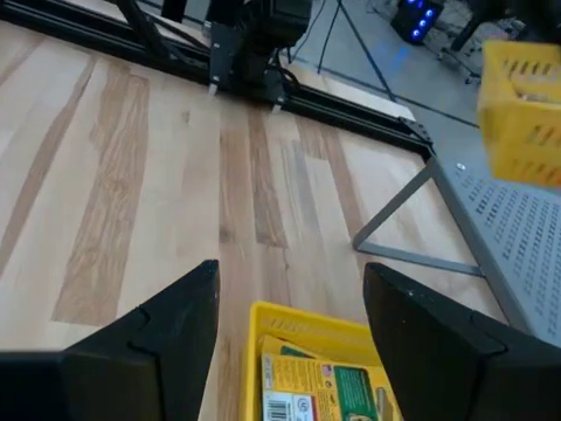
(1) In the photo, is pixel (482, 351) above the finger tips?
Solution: no
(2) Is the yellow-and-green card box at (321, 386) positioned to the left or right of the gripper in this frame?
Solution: right
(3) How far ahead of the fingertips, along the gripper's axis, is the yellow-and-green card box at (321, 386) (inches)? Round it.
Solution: 5 inches
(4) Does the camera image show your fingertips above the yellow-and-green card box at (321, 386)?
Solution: yes
